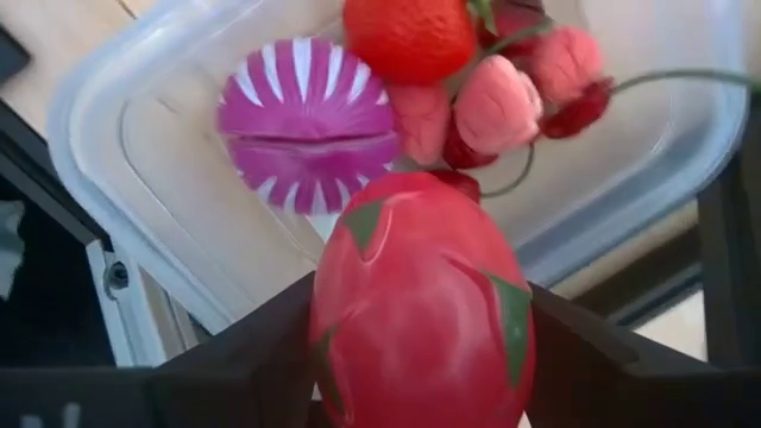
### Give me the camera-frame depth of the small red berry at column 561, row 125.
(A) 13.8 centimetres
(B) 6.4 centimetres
(A) 13.8 centimetres

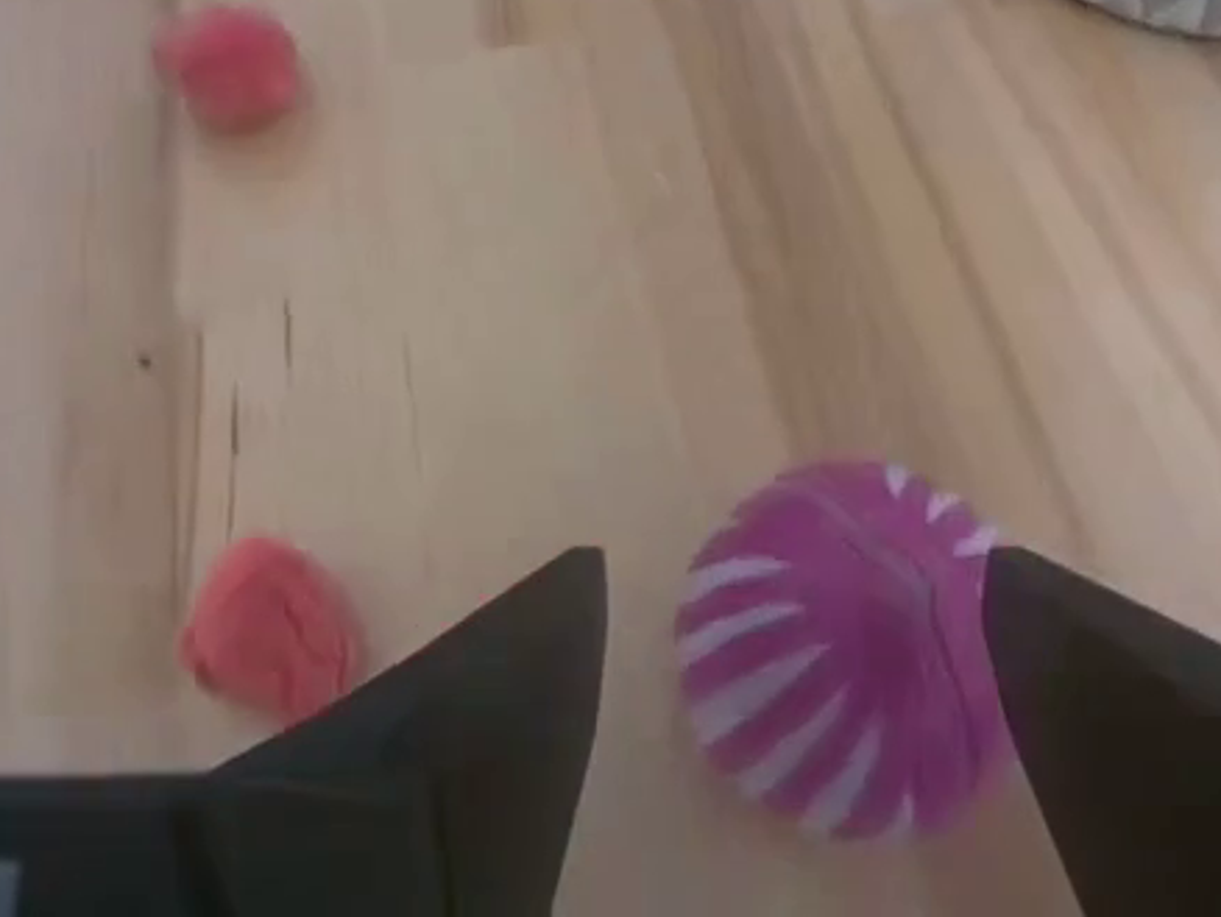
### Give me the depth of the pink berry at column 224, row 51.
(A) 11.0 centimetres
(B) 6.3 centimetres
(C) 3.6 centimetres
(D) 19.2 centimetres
(D) 19.2 centimetres

